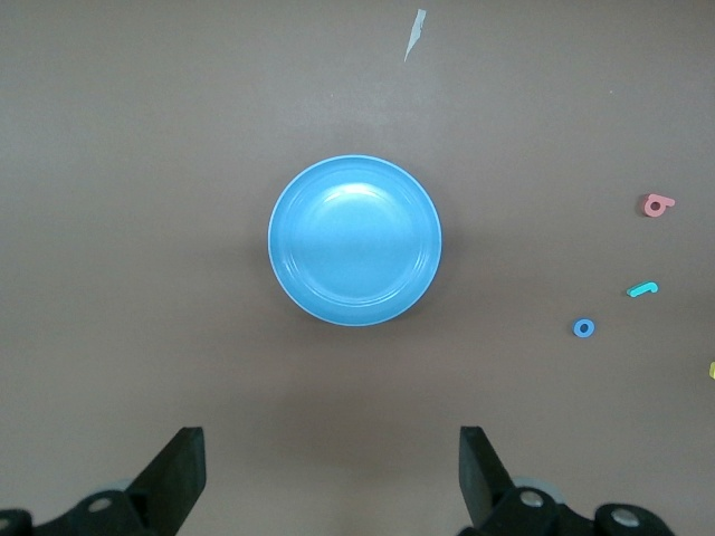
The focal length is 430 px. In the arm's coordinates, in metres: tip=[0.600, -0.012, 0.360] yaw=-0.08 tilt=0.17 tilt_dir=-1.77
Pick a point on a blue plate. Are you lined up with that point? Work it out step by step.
Blue plate: at (354, 240)
Where the gripper would land: (358, 246)
Error right in the picture ≈ -0.005 m
Error up in the picture ≈ 0.007 m
Picture right, in the arm's axes = (cos(yaw), sin(yaw)) = (cos(-0.08), sin(-0.08)) = (0.997, -0.080)
Picture up, in the arm's axes = (-sin(yaw), cos(yaw)) = (0.080, 0.997)
Move = error right × picture right + error up × picture up = -0.005 × (0.997, -0.080) + 0.007 × (0.080, 0.997) = (-0.004, 0.007) m
Goal = tip + move = (0.600, -0.012) + (-0.004, 0.007) = (0.596, -0.005) m
Distance to move = √((-0.004)² + 0.007²) = 0.008 m
Lined up (within 0.02 m)? 0.008 < 0.02, so yes
